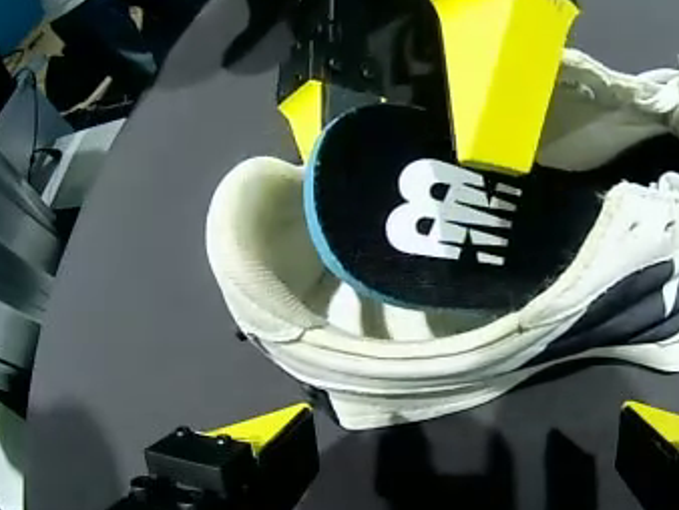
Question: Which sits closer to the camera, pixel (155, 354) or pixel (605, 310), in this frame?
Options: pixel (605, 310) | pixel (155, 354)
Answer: pixel (605, 310)

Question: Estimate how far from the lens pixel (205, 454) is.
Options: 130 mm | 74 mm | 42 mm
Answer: 74 mm

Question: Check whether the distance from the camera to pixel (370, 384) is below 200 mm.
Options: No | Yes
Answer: Yes

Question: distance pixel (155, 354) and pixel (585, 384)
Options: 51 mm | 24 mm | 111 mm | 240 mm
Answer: 240 mm

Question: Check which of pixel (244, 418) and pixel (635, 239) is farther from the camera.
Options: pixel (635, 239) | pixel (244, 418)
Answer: pixel (244, 418)

